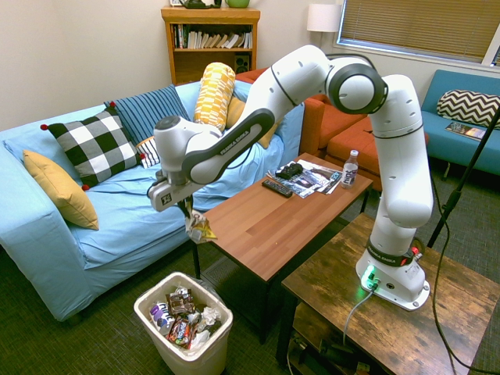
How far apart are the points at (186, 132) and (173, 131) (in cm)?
3.6
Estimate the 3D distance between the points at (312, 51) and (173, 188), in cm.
51.3
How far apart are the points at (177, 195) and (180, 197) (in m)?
0.015
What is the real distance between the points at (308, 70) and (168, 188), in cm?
48.3
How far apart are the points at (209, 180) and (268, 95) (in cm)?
24.2
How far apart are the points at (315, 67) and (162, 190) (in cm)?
50.5
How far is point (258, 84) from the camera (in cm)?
70.9
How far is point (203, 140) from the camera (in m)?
0.774
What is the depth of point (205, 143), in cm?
76.4
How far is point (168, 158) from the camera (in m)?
0.811
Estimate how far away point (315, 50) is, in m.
0.669
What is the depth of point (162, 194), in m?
0.868
